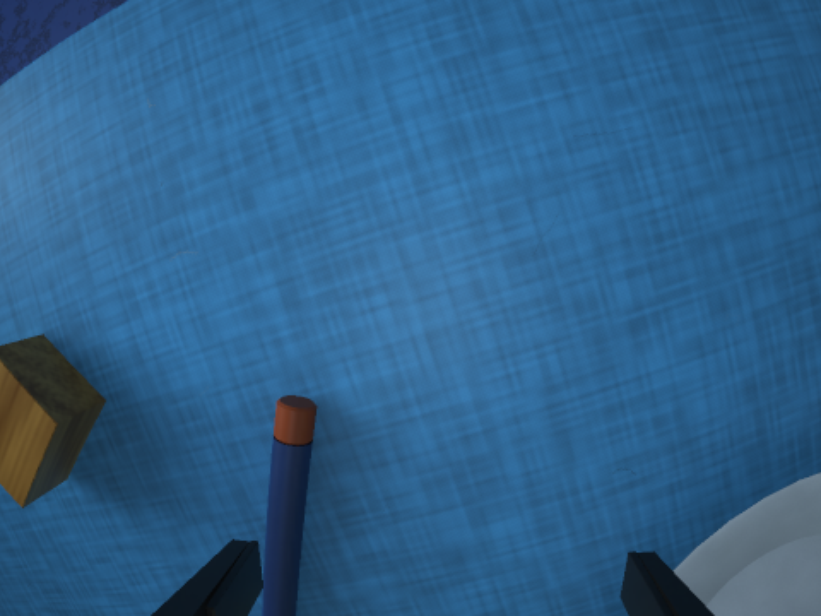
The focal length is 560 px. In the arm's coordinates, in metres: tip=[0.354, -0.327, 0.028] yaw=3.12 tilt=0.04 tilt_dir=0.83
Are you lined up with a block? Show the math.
Block: at (29, 416)
Spot straight below the gripper: (452, 447)
Error right in the picture ≈ -0.157 m
Error up in the picture ≈ 0.009 m
Picture right, in the arm's axes = (cos(yaw), sin(yaw)) = (cos(3.12), sin(3.12)) = (-1.000, 0.022)
Picture up, in the arm's axes = (-sin(yaw), cos(yaw)) = (-0.022, -1.000)
Move = error right · picture right + error up · picture up = -0.157 · (-1.000, 0.022) + 0.009 · (-0.022, -1.000) = (0.157, -0.012) m
Goal = tip + move = (0.354, -0.327) + (0.157, -0.012) = (0.511, -0.339) m
Distance to move = √(0.157² + (-0.012)²) = 0.157 m
Lined up (within 0.02 m)? 0.157 ≥ 0.02, so no
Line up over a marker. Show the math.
Marker: at (286, 503)
Spot straight below the gripper: (452, 447)
Error right in the picture ≈ -0.059 m
Error up in the picture ≈ -0.020 m
Picture right, in the arm's axes = (cos(yaw), sin(yaw)) = (cos(3.12), sin(3.12)) = (-1.000, 0.022)
Picture up, in the arm's axes = (-sin(yaw), cos(yaw)) = (-0.022, -1.000)
Move = error right · picture right + error up · picture up = -0.059 · (-1.000, 0.022) + (-0.020) · (-0.022, -1.000) = (0.059, 0.019) m
Goal = tip + move = (0.354, -0.327) + (0.059, 0.019) = (0.413, -0.308) m
Distance to move = √(0.059² + 0.019²) = 0.062 m
Lined up before moving (within 0.02 m)? 0.062 ≥ 0.02, so no
